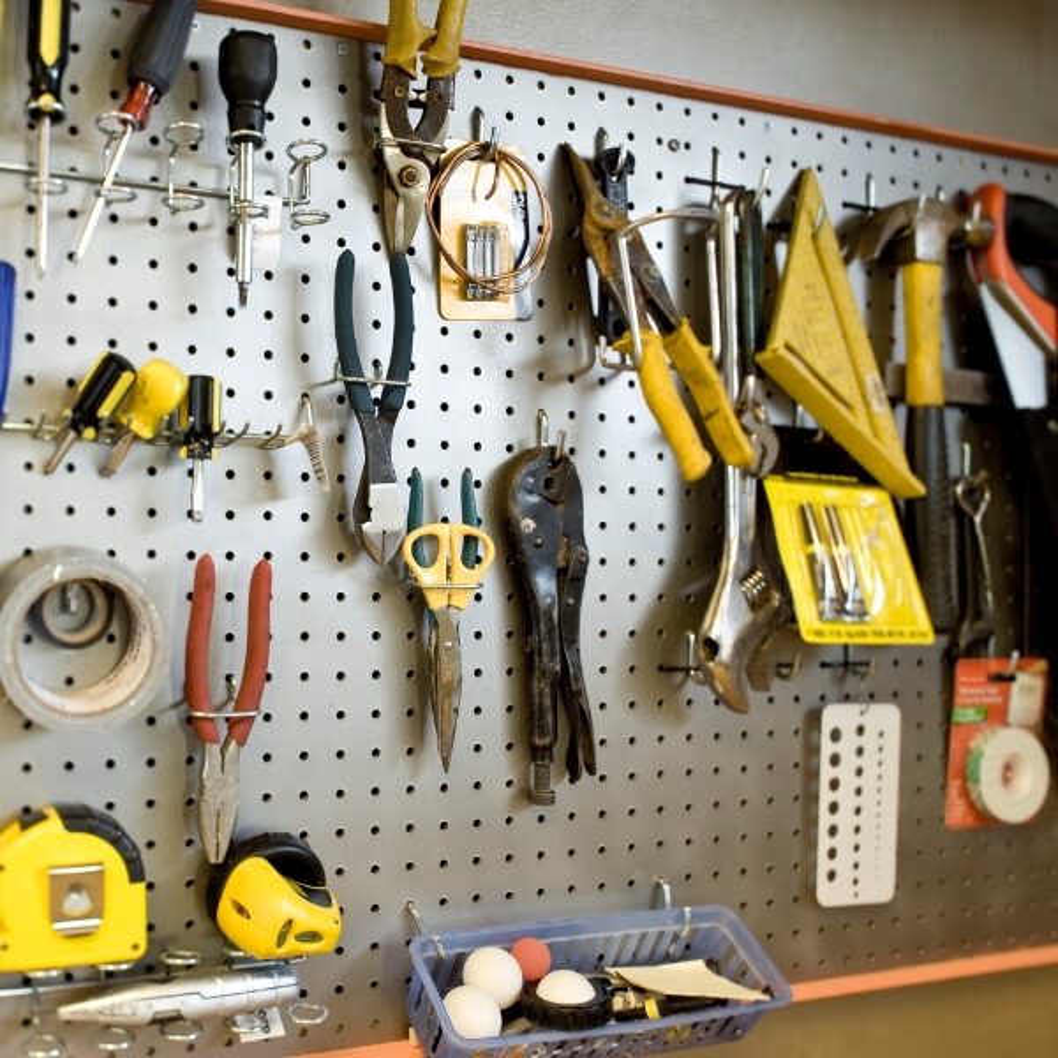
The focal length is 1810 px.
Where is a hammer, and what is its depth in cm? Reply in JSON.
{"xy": [924, 376], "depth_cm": 134.0}
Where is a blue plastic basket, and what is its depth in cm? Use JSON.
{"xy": [588, 960], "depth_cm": 123.0}
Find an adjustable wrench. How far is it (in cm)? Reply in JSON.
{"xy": [737, 563], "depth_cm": 126.8}
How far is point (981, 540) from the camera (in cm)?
137.1
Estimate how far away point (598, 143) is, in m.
1.26
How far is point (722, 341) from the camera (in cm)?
127.9
